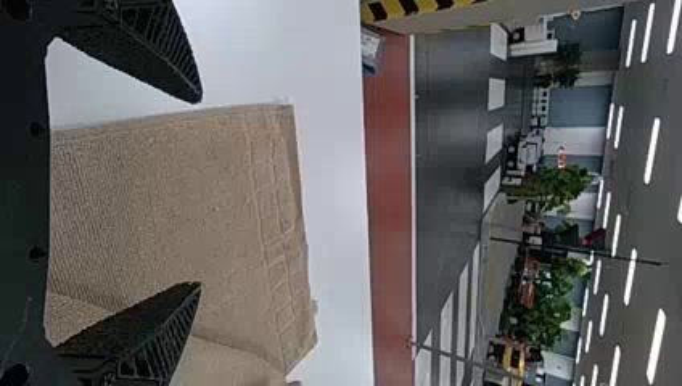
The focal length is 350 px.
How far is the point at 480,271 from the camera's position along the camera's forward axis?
6.433 metres

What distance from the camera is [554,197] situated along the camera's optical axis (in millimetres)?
7859

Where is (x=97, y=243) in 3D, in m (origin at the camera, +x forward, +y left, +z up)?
(0.243, 0.172, -0.037)

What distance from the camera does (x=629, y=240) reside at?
7.522m

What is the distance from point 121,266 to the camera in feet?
0.850

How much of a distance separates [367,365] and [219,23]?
614 millimetres

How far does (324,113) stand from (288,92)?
0.074 m

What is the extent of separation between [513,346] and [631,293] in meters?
2.492

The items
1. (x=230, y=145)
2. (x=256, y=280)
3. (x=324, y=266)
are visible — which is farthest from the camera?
(x=324, y=266)

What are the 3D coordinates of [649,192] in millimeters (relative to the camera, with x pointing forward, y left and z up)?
(6565, -5862, -13)

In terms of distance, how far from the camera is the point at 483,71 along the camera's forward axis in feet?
17.850

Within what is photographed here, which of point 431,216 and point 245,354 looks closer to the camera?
point 245,354

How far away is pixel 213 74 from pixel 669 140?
789.0 centimetres

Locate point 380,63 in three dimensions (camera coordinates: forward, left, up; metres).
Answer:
(2.406, -0.271, 0.886)

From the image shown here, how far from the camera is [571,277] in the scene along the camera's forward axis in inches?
443.13

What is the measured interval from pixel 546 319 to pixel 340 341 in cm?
1063.5

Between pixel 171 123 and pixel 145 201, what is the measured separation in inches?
2.61

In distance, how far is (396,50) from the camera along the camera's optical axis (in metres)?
2.616

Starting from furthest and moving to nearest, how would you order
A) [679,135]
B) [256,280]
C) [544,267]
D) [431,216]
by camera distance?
[544,267] > [679,135] > [431,216] > [256,280]

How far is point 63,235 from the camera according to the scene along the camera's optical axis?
0.225 meters

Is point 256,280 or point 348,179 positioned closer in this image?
point 256,280

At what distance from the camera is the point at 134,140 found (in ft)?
0.846

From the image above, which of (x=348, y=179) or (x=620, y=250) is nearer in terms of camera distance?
(x=348, y=179)
